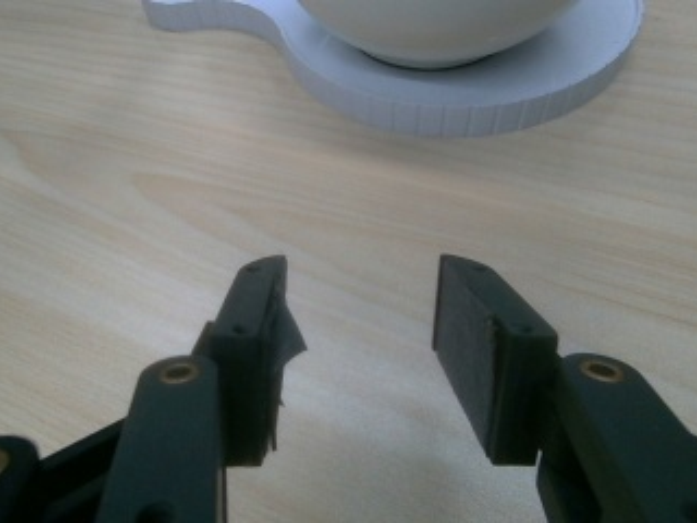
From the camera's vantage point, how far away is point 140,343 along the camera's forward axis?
155mm

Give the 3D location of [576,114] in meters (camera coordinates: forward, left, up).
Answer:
(0.199, -0.092, 0.060)

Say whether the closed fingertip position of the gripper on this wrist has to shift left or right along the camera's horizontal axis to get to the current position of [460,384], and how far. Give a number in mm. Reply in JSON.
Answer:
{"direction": "right", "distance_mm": 20}

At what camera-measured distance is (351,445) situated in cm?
13.3

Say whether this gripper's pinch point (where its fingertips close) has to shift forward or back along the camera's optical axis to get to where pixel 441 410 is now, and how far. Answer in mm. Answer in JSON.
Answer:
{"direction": "forward", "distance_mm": 25}

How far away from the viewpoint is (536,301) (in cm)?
15.4

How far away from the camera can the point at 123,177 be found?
7.76 inches

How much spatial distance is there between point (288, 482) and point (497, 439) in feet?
0.240

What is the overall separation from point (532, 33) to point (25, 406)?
8.36 inches

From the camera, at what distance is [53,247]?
0.179 m

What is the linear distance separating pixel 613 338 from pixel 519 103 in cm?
9.4

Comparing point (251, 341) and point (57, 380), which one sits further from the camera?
point (57, 380)

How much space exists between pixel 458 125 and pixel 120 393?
0.516ft

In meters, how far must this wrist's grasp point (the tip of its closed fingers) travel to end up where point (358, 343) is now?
0.042

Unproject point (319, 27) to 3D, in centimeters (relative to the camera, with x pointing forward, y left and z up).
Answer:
(22.0, 1.4, 10.9)

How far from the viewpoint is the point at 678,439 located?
5.8cm

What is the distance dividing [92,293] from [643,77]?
24.0cm

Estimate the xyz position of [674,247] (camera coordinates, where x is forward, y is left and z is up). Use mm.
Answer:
(162, -107, 5)

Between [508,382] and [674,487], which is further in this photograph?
[508,382]

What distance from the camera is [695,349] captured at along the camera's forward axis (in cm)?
14.3

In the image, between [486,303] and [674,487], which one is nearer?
[674,487]

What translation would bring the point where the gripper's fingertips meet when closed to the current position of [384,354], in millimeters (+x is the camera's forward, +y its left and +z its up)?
(35, -10, -22)

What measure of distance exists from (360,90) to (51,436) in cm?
16.7

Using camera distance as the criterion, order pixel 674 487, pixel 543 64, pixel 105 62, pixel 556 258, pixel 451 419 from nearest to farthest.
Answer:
pixel 674 487, pixel 451 419, pixel 556 258, pixel 543 64, pixel 105 62

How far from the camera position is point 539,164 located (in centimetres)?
18.6

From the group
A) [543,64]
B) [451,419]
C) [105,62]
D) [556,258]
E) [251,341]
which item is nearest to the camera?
[251,341]

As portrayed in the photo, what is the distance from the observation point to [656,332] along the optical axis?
0.147 metres
